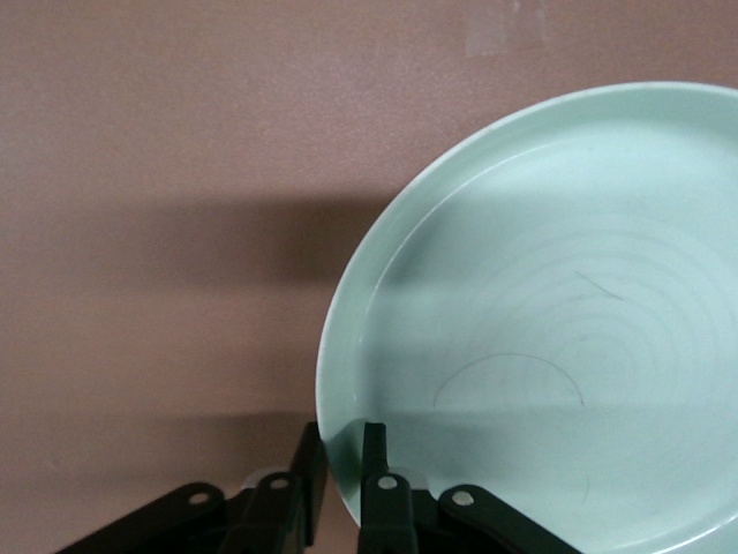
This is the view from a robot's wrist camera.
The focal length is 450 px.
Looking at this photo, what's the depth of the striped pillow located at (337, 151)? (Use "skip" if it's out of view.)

skip

distance from camera to the green plate located at (542, 334)? (Use "skip" if it's out of view.)

Roughly 15.1 cm.

